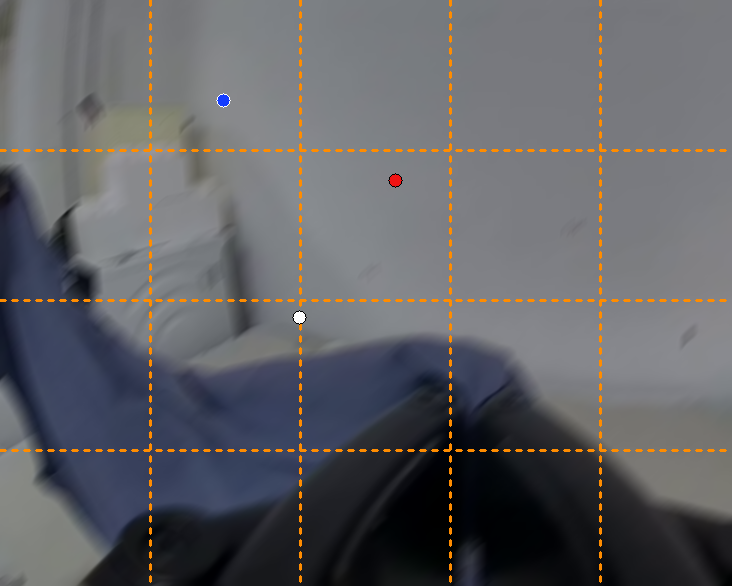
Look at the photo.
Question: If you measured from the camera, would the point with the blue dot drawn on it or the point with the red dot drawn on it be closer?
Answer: the point with the red dot drawn on it

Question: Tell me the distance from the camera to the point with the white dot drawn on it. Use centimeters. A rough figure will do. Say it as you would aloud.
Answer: one hundred sixty-nine centimetres

